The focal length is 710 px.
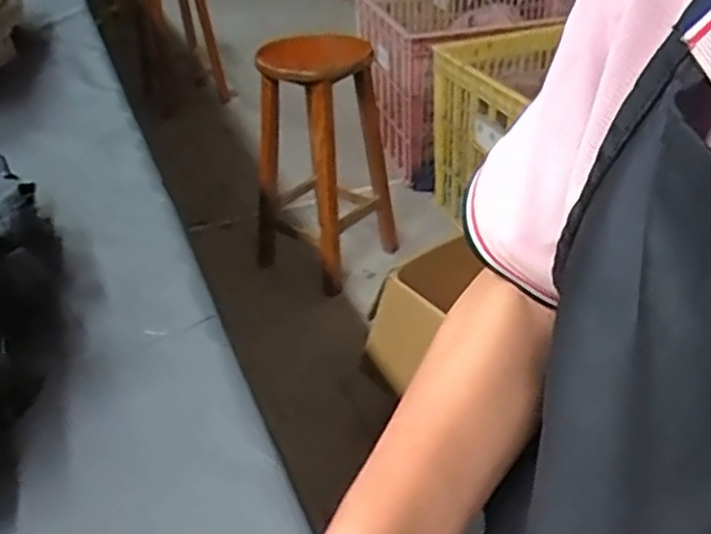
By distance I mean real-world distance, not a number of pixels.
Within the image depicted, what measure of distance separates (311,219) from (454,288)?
914mm

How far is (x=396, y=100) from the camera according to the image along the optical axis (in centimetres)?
211.3

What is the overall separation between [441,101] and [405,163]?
296 mm

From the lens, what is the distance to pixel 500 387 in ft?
1.058

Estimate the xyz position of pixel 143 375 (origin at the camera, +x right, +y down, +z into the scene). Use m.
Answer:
(-0.152, 0.077, 0.506)

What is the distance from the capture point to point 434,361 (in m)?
0.344

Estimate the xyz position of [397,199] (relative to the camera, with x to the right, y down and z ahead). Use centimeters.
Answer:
(12.3, -19.9, 207.6)

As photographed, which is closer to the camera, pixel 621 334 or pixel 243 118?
pixel 621 334

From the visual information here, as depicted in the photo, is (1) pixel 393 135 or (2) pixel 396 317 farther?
(1) pixel 393 135

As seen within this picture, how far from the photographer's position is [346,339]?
1755mm

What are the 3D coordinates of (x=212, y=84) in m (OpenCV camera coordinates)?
(-0.501, -0.643, 2.484)

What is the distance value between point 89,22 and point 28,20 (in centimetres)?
17.2

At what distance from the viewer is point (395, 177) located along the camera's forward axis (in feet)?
7.170

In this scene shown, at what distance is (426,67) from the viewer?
200.3cm

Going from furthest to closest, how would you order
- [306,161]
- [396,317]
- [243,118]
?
[243,118] > [306,161] > [396,317]

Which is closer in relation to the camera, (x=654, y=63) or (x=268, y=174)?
(x=654, y=63)

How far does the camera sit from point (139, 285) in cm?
59.3

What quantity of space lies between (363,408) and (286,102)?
730 mm

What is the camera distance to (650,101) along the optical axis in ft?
0.732

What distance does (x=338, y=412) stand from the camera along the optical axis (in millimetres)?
1612

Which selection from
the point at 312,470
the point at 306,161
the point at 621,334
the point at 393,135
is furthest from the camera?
the point at 393,135

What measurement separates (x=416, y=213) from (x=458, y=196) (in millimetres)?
165

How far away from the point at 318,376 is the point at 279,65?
0.692 metres
